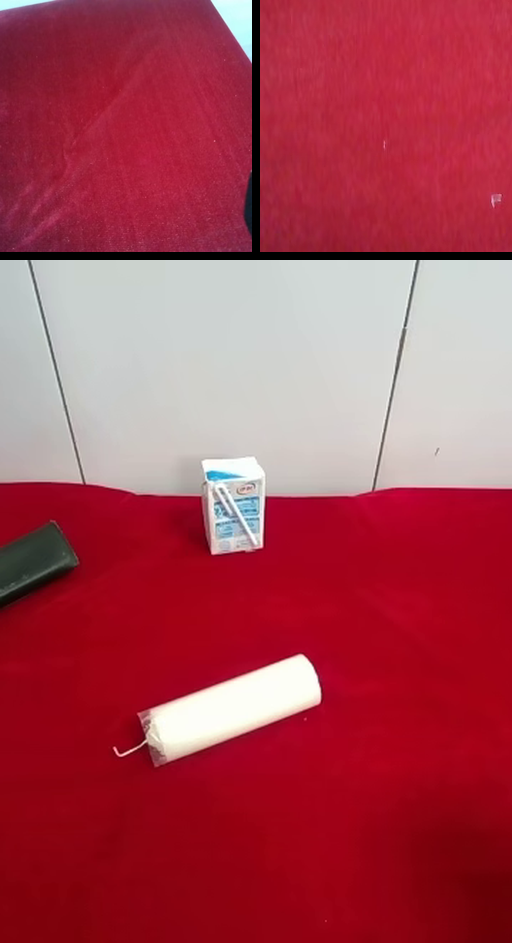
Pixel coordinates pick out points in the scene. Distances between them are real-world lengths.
Distance between the spot at (447, 98) and the spot at (330, 35) please
7.6 centimeters

distance from camera to the spot at (333, 62)?
35.4 centimeters

So how far away from us is the spot at (330, 244) in this picture?
32.8 centimeters

Check whether the distance from the camera to the spot at (431, 42) exceeds 21 centimeters.
yes

From this vantage point, how far off is the spot at (447, 98)?
34.9 centimeters

How far is the spot at (416, 166) from where the picture was taken?
33.9 centimeters

